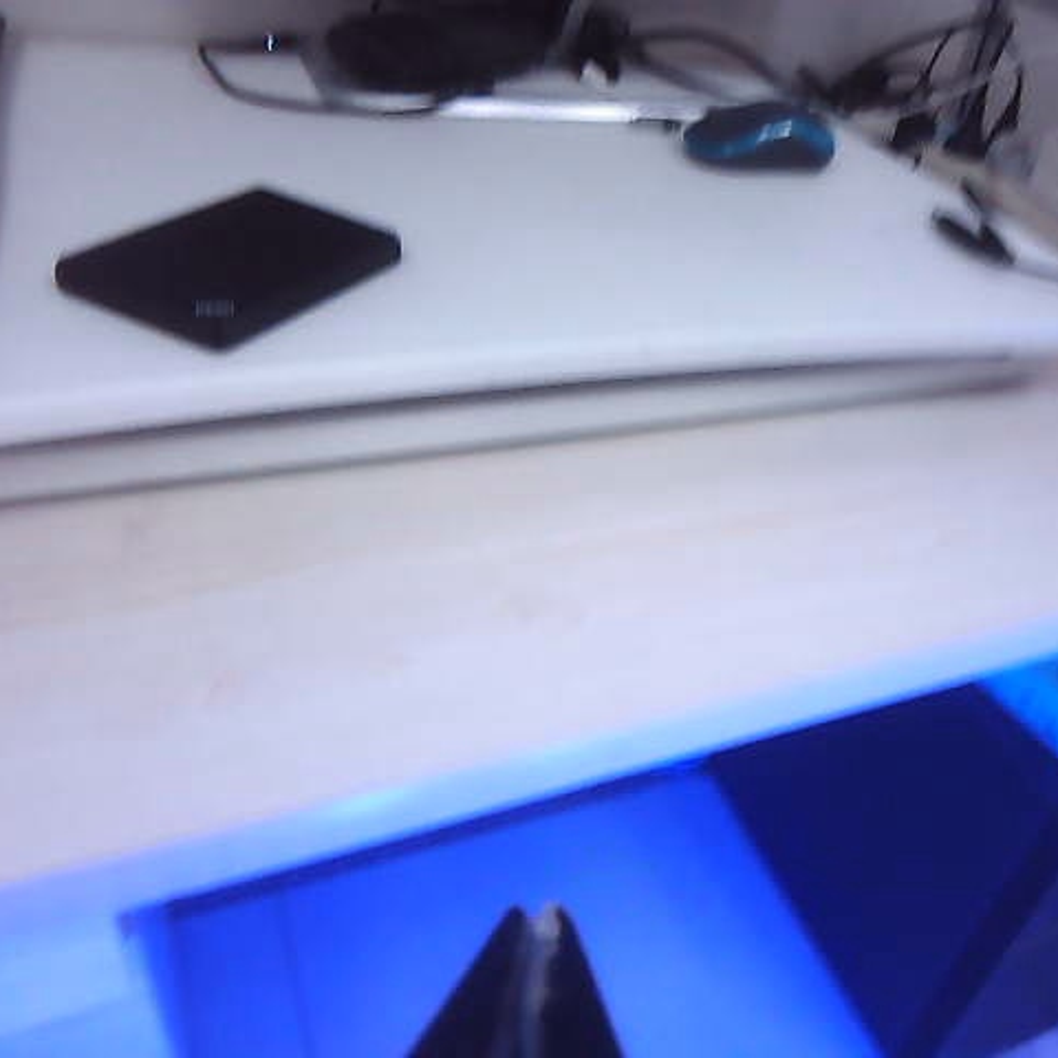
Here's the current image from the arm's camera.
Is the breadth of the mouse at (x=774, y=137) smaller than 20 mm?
no

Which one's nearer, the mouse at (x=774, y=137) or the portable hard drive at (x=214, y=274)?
the portable hard drive

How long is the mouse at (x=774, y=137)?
95 mm

